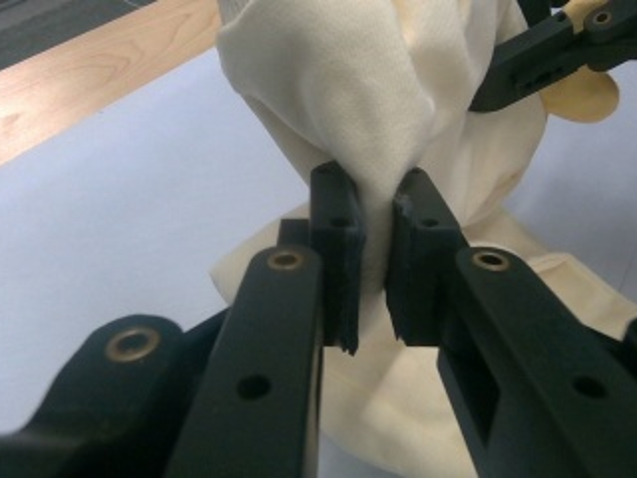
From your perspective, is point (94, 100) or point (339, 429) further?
point (94, 100)

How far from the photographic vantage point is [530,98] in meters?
0.17

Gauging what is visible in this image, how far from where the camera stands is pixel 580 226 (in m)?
0.25

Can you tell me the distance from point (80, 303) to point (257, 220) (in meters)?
0.09

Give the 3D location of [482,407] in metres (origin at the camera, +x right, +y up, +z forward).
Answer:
(0.028, -0.029, 0.072)

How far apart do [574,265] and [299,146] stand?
0.18 metres

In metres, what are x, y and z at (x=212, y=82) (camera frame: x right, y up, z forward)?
(-0.070, 0.103, 0.287)

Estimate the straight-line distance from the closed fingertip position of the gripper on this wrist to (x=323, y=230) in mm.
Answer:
25

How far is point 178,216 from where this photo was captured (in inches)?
9.07

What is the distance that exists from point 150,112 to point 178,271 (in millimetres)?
114

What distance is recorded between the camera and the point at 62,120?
0.28 metres

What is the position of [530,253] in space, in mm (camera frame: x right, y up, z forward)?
(117, -8, 234)

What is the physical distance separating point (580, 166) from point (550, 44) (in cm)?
17.1

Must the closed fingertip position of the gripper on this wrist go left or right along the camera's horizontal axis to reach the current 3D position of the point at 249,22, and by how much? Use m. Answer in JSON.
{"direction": "left", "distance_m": 0.023}

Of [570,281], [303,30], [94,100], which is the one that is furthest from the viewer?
[94,100]

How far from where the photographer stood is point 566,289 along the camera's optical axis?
0.21 meters

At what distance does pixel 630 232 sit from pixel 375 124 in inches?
9.32

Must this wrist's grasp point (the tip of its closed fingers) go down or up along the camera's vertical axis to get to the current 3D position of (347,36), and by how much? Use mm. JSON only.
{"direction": "up", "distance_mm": 37}

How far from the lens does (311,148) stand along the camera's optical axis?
0.368 ft

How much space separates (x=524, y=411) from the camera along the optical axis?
5.4 cm

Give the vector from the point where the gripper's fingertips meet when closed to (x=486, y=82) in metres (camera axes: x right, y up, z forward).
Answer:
(0.050, 0.050, 0.042)

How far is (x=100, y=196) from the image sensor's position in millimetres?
232

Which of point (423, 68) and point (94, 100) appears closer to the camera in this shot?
point (423, 68)

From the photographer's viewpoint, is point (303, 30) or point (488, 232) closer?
point (303, 30)

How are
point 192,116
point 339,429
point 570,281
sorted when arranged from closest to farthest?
point 339,429 → point 570,281 → point 192,116

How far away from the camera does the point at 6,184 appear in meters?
0.23

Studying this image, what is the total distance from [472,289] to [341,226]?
0.03 meters
